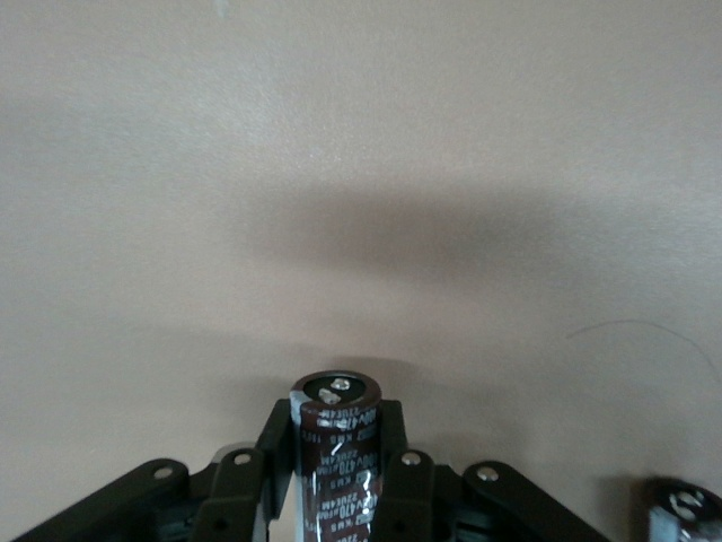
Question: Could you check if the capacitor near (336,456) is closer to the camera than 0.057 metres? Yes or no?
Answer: no

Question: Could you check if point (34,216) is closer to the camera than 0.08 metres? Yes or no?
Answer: no

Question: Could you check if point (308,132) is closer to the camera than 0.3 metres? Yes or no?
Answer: yes

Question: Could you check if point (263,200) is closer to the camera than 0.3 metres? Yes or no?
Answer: yes

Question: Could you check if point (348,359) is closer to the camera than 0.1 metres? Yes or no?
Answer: no

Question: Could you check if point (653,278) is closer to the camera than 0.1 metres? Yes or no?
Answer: no

